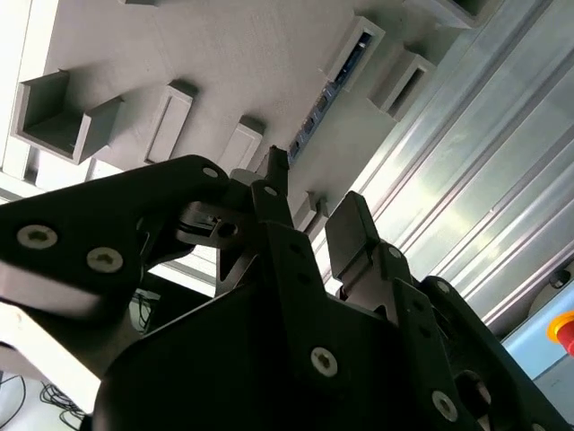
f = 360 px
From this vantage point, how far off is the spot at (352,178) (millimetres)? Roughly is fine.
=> Looks like 250 mm.
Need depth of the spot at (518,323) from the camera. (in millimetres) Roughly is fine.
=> Roughly 326 mm from the viewpoint.
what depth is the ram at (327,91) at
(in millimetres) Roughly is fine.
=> Roughly 206 mm.
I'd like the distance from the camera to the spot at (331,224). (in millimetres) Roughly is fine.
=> Depth: 164 mm.
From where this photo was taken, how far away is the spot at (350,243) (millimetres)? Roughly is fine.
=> The depth is 143 mm.
